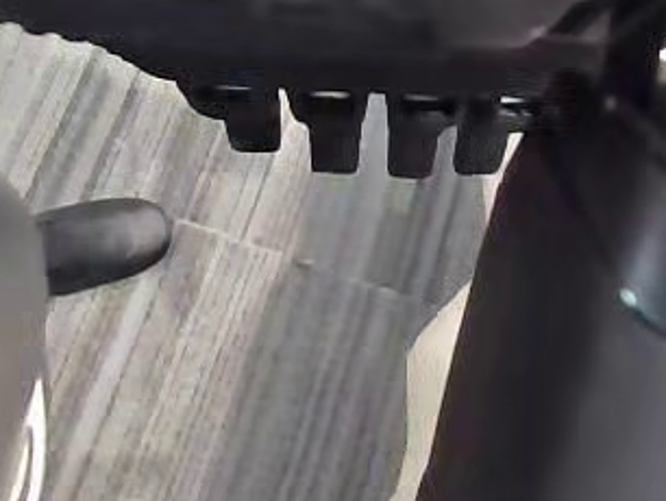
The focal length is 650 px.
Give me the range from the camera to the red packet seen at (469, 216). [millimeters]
No red packet visible.
What's the camera depth reading for the striped carpet seen at (218, 371) in millimeters?
591 millimetres.
